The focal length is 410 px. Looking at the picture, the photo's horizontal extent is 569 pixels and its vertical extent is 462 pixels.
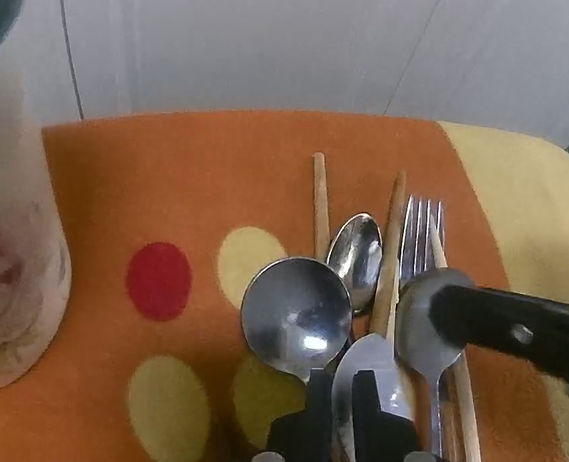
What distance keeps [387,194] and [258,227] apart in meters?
0.070

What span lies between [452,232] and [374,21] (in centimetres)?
37.4

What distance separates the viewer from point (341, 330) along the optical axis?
14.0 cm

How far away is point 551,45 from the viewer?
19.34 inches

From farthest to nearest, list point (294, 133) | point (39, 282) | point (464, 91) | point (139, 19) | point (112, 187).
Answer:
1. point (464, 91)
2. point (139, 19)
3. point (294, 133)
4. point (112, 187)
5. point (39, 282)

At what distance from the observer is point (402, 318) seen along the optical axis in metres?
0.159

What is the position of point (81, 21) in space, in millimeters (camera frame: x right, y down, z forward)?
(-242, -251, 397)

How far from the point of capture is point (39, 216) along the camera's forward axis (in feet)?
0.362

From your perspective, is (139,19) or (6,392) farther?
(139,19)

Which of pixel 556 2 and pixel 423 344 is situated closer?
pixel 423 344

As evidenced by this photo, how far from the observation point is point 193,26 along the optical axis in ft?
1.441

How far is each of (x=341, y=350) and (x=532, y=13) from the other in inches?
22.26

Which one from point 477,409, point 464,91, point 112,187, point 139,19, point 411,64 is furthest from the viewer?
point 464,91

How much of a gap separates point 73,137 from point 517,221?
255 millimetres

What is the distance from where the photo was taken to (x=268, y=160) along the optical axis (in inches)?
8.15

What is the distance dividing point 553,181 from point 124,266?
275mm

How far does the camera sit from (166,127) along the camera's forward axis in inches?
8.27

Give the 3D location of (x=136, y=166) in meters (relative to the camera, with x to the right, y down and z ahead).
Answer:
(-0.073, -0.033, 0.194)

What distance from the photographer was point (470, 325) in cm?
12.6

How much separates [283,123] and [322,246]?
81mm

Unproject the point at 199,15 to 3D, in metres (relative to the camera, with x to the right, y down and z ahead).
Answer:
(-0.105, -0.252, 0.428)

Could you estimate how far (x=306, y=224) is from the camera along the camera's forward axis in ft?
0.619
